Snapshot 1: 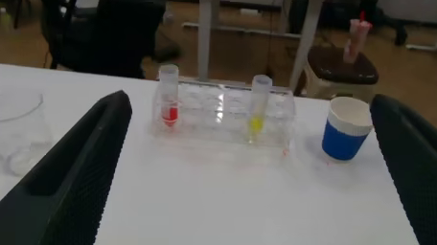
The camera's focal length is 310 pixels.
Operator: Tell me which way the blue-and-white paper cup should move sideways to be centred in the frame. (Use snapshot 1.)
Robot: left
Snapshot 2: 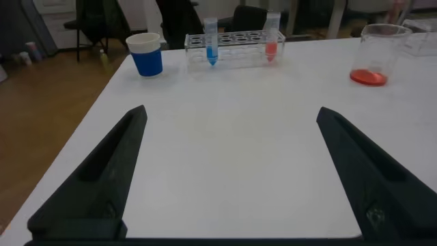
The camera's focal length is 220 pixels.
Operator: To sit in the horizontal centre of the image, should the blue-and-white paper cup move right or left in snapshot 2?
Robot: right
